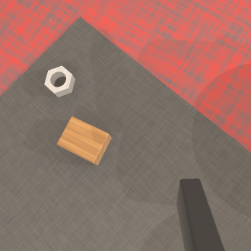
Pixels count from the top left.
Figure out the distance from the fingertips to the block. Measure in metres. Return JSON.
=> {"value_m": 0.116}
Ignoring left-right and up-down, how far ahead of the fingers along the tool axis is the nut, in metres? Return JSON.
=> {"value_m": 0.145}
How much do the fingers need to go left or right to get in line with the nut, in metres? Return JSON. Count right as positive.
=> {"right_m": -0.031}
